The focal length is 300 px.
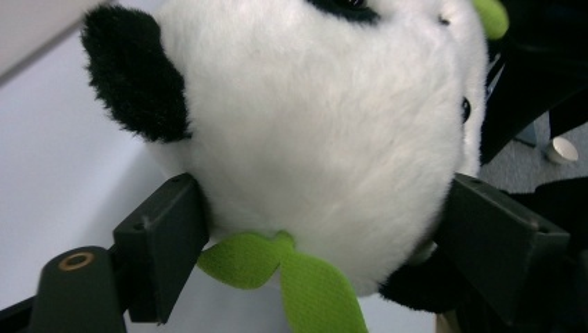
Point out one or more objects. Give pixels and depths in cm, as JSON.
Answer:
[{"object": "green neck ribbon", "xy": [305, 276], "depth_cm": 7.9}, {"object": "white fur", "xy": [326, 172], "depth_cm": 7.5}]

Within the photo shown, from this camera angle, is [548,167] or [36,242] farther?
[548,167]

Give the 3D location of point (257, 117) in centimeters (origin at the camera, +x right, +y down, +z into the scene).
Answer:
(-0.9, -1.3, 7.8)

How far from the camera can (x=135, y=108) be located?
0.07 metres

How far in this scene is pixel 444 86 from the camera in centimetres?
7.7

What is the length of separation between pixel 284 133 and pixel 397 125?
0.090ft

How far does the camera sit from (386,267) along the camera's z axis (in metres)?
0.08

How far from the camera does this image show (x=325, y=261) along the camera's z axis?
81 mm

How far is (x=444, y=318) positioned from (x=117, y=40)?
14.15 inches

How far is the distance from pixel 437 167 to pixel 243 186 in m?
0.05

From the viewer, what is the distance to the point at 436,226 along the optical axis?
87 mm

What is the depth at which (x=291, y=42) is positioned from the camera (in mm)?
78

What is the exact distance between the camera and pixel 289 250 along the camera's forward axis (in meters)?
0.08

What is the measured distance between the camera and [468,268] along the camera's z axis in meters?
0.07

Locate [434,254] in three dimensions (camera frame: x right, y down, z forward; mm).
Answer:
(44, 27, 93)

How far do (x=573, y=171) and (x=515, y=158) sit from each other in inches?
9.59

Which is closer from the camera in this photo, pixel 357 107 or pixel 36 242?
pixel 357 107
